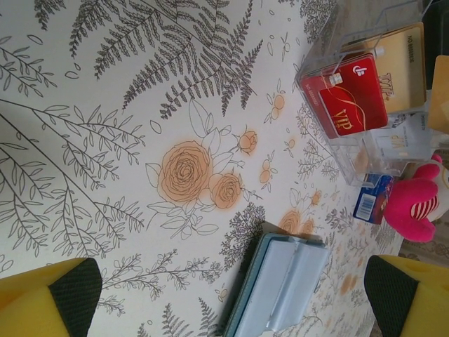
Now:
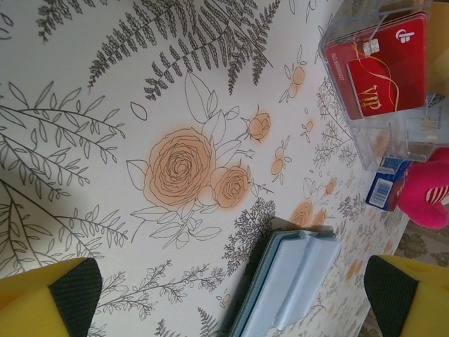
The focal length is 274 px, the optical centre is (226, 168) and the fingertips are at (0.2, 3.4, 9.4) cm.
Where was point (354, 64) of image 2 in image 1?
[324, 92]
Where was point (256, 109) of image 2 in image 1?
[244, 128]
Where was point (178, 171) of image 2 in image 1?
[183, 174]
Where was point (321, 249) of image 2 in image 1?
[310, 254]
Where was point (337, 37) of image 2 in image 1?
[309, 71]
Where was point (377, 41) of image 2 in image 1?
[340, 74]
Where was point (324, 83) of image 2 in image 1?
[302, 108]
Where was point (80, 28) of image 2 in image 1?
[119, 70]
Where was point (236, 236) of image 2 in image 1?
[231, 234]
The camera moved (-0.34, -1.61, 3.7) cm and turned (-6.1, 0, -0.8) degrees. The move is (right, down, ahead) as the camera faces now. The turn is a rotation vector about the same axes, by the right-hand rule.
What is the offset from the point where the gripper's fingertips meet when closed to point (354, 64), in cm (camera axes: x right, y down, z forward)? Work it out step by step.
Match in image 1: (324, 92)
Lens distortion: small
Without the rotation = (324, 92) rotated by (6.1, 0, 0.8) degrees = (329, 61)
Parallax in x = 329 - 354 = -25 px
Pixels from centre = 329 - 226 = 103 px
Depth = (focal length * move right - pixels from centre * move ahead) / parallax = (274 * (-0.34) - 103 * 3.7) / (-25) = (-93.16 - 381.1) / (-25) = -474.26 / (-25) = 19.0 cm
Right of the camera = (x - centre x) * depth / focal length = (354 - 226) * 19.0 / 274 = 8.9 cm
Down from the camera = (y - centre y) * depth / focal length = (64 - 168) * 19.0 / 274 = -7.2 cm
From the fingertips = (right, down, depth) - fingertips = (8.9, -7.2, 19.0) - (0.2, 3.4, 9.4) = (8.7, -10.6, 9.6) cm
Between the fingers? no
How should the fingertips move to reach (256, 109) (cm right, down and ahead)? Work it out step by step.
Match in image 1: (244, 128)
Lens distortion: small
Without the rotation = (244, 128) rotated by (6.1, 0, 0.8) degrees = (245, 98)
Parallax in x = 245 - 256 = -11 px
Pixels from centre = 245 - 226 = 19 px
Depth = (focal length * move right - pixels from centre * move ahead) / parallax = (274 * (-0.34) - 19 * 3.7) / (-11) = (-93.16 - 70.3) / (-11) = -163.46 / (-11) = 14.9 cm
Right of the camera = (x - centre x) * depth / focal length = (256 - 226) * 14.9 / 274 = 1.6 cm
Down from the camera = (y - centre y) * depth / focal length = (109 - 168) * 14.9 / 274 = -3.2 cm
From the fingertips = (right, down, depth) - fingertips = (1.6, -3.2, 14.9) - (0.2, 3.4, 9.4) = (1.4, -6.6, 5.5) cm
Between the fingers? no
